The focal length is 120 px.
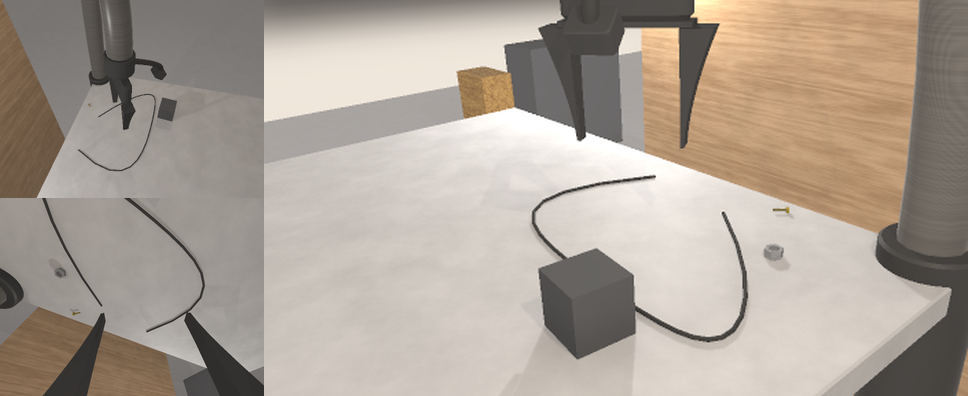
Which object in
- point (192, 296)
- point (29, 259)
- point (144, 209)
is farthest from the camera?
point (192, 296)

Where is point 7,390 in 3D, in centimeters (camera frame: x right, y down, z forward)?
(-38.9, 29.2, 37.8)

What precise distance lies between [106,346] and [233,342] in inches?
21.88

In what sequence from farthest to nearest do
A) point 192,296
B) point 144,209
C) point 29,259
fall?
point 192,296
point 29,259
point 144,209

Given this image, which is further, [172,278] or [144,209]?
[172,278]

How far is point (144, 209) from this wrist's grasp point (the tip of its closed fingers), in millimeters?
149

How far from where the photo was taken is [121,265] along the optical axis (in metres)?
0.216

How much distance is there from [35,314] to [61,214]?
59.4 cm

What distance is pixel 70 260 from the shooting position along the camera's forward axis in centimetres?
20.6

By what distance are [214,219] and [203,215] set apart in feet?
0.060

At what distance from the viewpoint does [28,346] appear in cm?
48.5

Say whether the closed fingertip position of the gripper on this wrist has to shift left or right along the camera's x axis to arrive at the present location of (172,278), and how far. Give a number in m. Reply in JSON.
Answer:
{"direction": "right", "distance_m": 0.061}

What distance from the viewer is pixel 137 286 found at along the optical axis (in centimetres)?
24.1

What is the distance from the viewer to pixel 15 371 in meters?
0.415

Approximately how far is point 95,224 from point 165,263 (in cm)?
12.9

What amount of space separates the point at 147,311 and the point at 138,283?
7.9 centimetres

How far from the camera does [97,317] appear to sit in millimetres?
289

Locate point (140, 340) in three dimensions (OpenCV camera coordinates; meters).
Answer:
(0.024, 0.123, 0.340)

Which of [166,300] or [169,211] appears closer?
[169,211]

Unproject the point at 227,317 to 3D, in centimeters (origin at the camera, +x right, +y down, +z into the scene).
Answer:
(23.0, 4.9, 29.0)

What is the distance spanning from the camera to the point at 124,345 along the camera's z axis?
0.734 m

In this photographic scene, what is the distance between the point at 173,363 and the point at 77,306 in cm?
218.6

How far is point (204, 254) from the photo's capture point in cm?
20.5

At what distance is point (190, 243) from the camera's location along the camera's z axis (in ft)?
0.641

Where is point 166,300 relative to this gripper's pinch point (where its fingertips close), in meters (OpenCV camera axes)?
(0.057, -0.019, 0.105)
